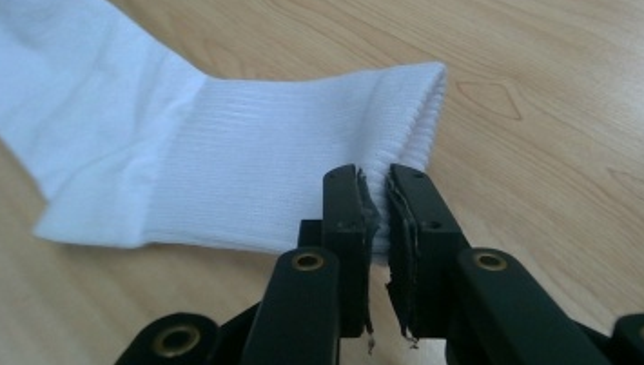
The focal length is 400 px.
I want to know how far the spot at pixel (60, 120) is from the camera. No need to be exact.
Answer: 19 cm.
I want to know how far the spot at pixel (133, 266) is from the camera. No need to be exact.
Answer: 15 cm.
I want to know how far the spot at pixel (98, 336) is from the camera. No need to be exact.
Answer: 14 cm.
